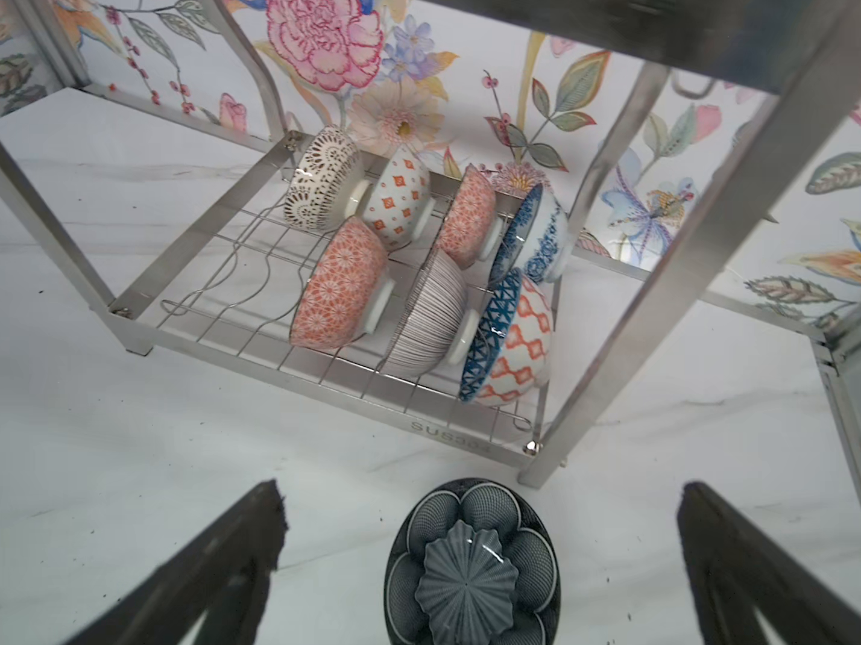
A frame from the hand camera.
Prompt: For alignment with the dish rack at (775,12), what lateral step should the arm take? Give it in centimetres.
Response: Right by 7.9 cm

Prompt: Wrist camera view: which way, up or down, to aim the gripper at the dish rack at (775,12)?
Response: Up

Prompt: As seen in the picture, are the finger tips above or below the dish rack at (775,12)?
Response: Below

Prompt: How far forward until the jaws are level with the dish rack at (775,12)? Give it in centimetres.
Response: 5.8 cm

